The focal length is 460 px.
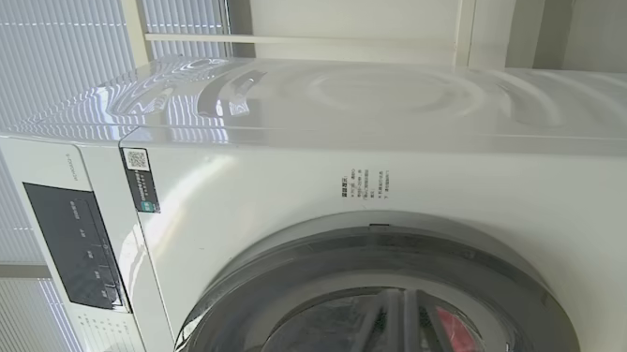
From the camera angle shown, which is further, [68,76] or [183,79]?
[68,76]

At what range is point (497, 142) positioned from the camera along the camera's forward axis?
414mm

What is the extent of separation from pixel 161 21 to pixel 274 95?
0.736 metres

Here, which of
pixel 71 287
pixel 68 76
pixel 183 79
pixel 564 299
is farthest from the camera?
pixel 68 76

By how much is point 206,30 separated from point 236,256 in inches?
33.31

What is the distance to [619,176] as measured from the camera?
385 mm

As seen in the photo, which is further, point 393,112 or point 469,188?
point 393,112

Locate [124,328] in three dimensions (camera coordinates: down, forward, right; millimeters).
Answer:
(178, 550, -219)

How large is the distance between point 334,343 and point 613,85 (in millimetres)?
539

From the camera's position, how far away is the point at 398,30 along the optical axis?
1.104m

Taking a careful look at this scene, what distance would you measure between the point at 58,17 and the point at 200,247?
3.246 feet

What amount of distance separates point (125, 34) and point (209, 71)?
62.8 centimetres

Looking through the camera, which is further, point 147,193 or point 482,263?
point 147,193

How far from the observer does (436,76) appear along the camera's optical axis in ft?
2.145

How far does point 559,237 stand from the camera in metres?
0.417

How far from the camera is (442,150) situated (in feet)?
1.328

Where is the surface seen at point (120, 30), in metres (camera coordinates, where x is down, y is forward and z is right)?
(-0.344, 1.204, -0.454)

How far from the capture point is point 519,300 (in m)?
0.398

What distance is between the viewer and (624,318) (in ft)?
1.476

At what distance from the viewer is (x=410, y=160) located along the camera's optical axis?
0.405 m

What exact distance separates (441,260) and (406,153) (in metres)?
0.102

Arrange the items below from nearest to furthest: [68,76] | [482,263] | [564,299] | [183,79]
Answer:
[482,263], [564,299], [183,79], [68,76]

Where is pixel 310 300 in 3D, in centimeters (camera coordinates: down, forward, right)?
(12.7, 46.1, -0.3)
